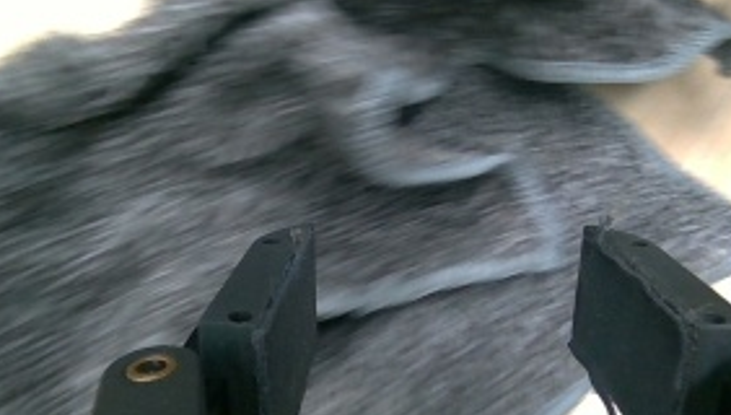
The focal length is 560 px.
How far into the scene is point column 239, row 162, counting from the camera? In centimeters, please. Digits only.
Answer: 16
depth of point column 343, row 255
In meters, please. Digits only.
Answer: 0.14
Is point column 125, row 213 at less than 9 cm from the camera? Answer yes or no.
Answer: no
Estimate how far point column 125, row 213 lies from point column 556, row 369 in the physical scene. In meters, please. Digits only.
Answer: 0.12
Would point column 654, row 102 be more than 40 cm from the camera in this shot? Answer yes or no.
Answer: no
